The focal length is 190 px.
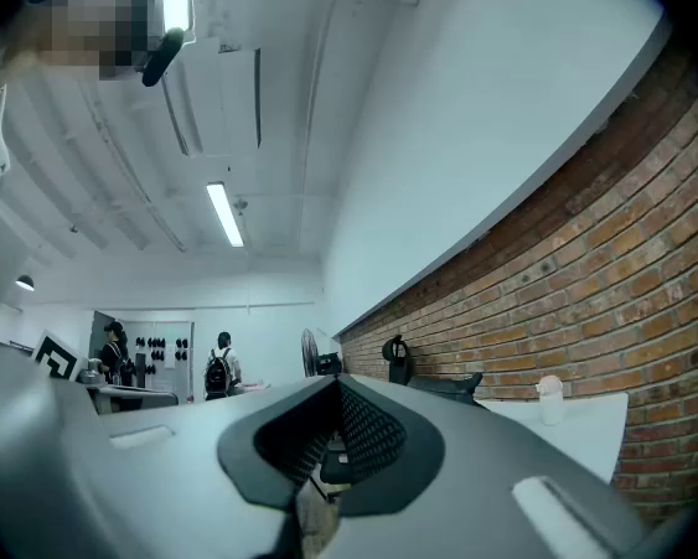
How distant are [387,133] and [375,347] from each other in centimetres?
181.5

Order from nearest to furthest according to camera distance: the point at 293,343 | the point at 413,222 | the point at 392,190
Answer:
the point at 413,222 < the point at 392,190 < the point at 293,343

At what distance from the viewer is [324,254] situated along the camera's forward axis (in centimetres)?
333.5

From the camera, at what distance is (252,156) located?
1.714m

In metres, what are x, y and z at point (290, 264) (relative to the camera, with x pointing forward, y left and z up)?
(3.496, 1.124, 0.291)

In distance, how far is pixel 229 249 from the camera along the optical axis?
3.182 m

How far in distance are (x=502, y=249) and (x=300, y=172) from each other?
2.182 metres

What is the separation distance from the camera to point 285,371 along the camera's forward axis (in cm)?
274.5

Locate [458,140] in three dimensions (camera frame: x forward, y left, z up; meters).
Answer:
(0.592, -0.439, 0.556)

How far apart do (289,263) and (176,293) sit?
225.2 centimetres

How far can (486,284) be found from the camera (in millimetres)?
694

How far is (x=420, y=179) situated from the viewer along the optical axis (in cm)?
84.6

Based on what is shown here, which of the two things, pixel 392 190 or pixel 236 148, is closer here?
pixel 392 190

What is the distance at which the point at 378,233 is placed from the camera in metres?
1.323

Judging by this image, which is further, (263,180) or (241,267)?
(241,267)

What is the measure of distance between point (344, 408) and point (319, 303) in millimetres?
3322

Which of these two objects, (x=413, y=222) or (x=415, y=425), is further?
(x=413, y=222)

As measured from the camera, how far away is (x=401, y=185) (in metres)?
1.013

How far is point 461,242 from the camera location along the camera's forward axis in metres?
0.694

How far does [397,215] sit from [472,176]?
53.7cm

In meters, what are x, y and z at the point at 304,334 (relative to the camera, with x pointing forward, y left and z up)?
(1.893, 0.471, -0.578)

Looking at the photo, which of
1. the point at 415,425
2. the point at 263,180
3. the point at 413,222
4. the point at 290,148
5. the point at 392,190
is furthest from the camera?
the point at 263,180

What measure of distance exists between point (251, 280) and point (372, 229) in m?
2.661
